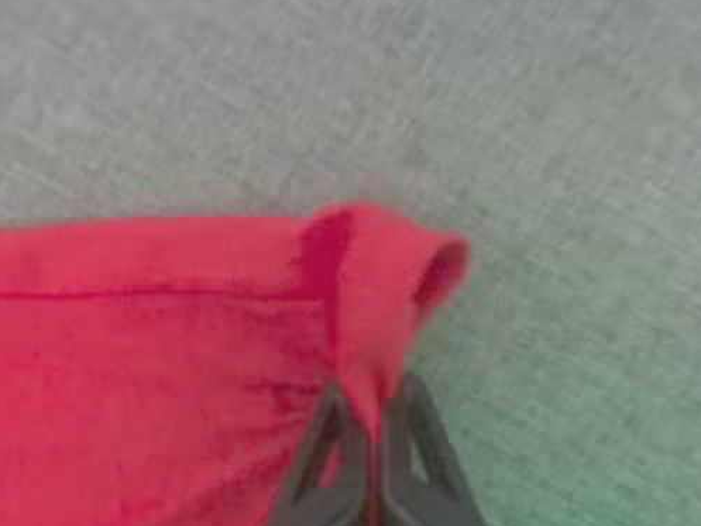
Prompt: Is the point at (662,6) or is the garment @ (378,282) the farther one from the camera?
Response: point at (662,6)

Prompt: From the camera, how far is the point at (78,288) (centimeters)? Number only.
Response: 10.9

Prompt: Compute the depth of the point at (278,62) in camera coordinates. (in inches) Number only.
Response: 5.0

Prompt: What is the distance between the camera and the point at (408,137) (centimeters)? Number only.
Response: 12.5

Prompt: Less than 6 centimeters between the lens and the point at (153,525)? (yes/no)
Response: no

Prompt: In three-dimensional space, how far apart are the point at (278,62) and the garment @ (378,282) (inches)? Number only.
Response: 2.0

